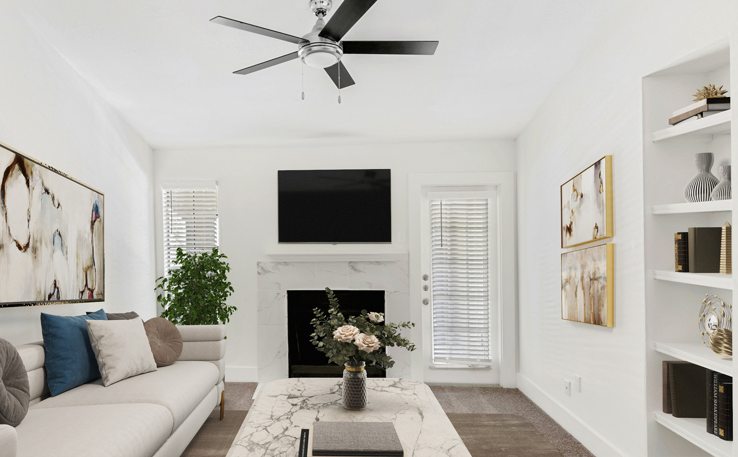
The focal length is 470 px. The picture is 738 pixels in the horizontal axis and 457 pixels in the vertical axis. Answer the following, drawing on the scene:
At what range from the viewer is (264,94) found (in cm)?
366

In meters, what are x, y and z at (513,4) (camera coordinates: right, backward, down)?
(0.74, -2.42, -1.15)

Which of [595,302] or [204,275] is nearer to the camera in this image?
[595,302]

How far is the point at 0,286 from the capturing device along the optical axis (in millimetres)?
2410

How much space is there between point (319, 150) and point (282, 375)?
233 cm

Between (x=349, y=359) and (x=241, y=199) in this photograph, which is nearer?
(x=349, y=359)

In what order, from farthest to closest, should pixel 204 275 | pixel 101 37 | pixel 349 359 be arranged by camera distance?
pixel 204 275 > pixel 101 37 > pixel 349 359

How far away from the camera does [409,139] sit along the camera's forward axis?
15.6 feet

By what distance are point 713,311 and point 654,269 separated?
0.32m

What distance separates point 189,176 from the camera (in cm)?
494

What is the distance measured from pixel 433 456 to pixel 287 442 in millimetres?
560

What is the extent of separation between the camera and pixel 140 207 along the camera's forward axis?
454cm

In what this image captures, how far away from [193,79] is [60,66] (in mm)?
820

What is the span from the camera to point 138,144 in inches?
178

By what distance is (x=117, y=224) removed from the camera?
4023 mm

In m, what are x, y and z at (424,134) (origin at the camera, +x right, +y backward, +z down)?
(0.54, -4.61, -0.92)

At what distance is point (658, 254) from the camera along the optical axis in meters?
2.28

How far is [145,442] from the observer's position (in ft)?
6.93

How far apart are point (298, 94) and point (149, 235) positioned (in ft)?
7.49

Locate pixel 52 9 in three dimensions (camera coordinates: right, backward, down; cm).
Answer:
(-172, -256, -119)

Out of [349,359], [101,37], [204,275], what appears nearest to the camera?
[349,359]

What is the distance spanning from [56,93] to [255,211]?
2.13 m
